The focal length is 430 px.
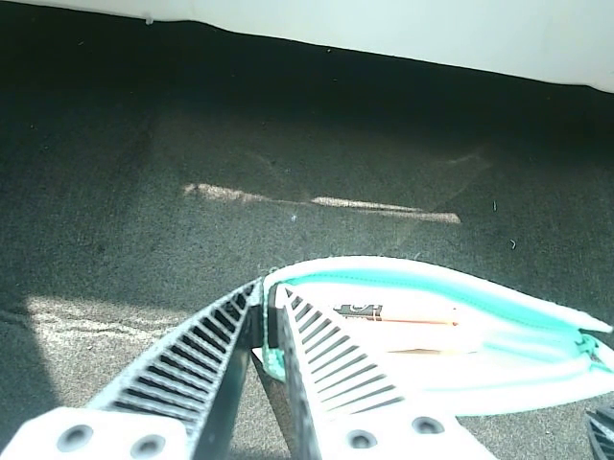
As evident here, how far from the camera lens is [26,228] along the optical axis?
1.031 ft

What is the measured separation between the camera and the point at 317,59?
370 millimetres

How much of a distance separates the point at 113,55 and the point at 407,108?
249mm

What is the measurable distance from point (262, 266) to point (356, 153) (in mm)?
117

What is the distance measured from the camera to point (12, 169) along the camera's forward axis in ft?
1.077

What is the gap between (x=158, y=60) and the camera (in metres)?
0.364

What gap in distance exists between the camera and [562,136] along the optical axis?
0.356 m

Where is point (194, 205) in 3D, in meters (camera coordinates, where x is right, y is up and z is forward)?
(-0.085, 0.020, 0.325)

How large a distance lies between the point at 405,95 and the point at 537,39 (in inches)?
4.21

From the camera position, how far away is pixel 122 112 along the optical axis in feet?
1.139

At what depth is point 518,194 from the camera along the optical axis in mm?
338

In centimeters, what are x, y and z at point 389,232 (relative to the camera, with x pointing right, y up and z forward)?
(6.1, 0.0, 32.4)

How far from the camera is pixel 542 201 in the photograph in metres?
0.337

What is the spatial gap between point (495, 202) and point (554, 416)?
154 mm
